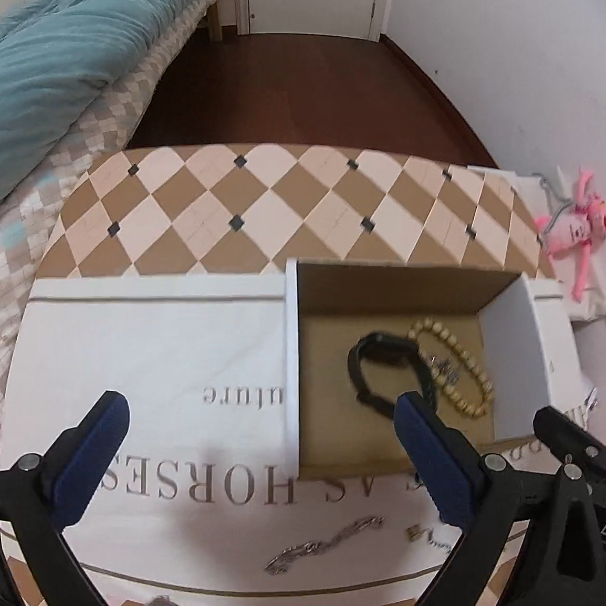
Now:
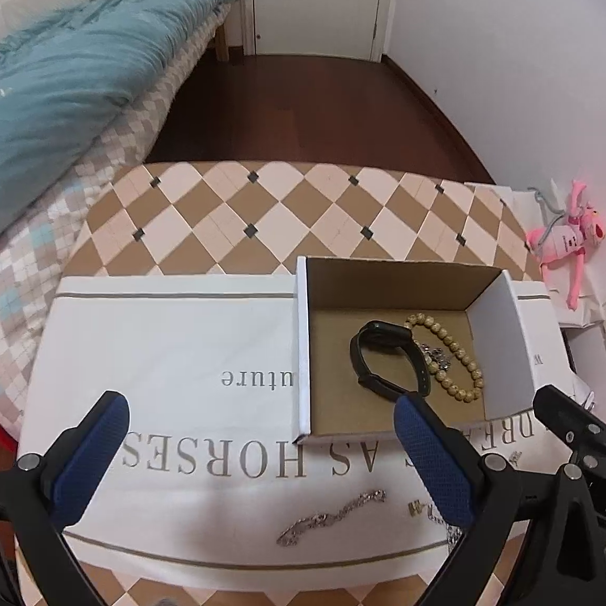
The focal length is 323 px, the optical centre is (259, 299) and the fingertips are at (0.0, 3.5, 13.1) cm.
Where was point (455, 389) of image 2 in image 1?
[464, 404]
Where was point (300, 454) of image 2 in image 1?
[290, 480]
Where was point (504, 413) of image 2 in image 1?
[514, 433]
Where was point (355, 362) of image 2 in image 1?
[354, 377]
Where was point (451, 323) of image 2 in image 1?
[461, 329]
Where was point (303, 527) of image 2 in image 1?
[293, 555]
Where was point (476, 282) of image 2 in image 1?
[491, 285]
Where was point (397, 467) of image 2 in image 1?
[397, 491]
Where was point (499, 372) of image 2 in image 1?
[512, 386]
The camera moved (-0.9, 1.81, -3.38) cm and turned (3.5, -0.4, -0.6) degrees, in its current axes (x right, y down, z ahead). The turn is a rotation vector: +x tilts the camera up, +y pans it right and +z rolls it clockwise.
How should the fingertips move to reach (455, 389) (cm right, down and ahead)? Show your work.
Match in image 1: (464, 404)
Lens distortion: too large to triangulate
Depth by eye ≈ 22.9 cm
Right of the camera ≈ 16.6 cm
Down from the camera ≈ 7.6 cm
Offset = (right, down, depth) - fingertips = (16.6, 7.6, 22.9) - (0.0, 3.5, 13.1) = (16.6, 4.1, 9.8) cm
Between the fingers? no
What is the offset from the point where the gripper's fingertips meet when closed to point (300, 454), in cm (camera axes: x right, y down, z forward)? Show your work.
Match in image 1: (290, 480)
Lens distortion: too large to triangulate
Depth by eye ≈ 21.8 cm
Right of the camera ≈ 3.0 cm
Down from the camera ≈ 11.5 cm
Offset = (right, down, depth) - fingertips = (3.0, 11.5, 21.8) - (0.0, 3.5, 13.1) = (3.0, 8.0, 8.7) cm
Between the fingers? no
